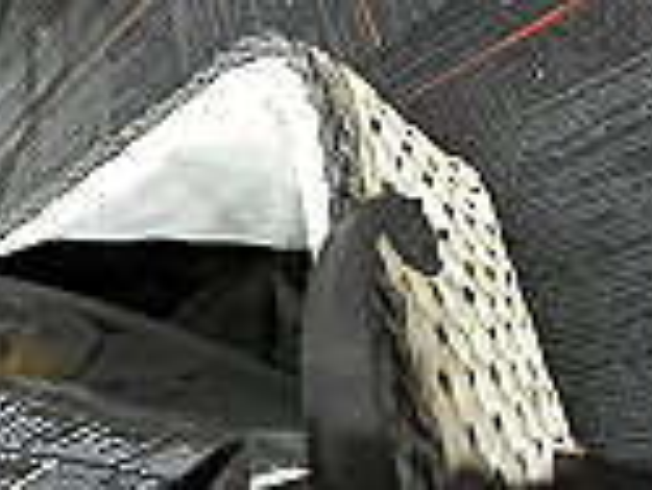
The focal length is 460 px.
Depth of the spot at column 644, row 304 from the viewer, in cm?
About 22.4 centimetres from the camera.

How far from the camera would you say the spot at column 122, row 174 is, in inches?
Looks like 8.1 inches.

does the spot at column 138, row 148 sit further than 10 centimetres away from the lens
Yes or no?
yes

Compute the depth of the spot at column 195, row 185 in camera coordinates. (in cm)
Roughly 21.8 centimetres from the viewpoint.

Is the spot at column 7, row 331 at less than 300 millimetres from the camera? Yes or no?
yes

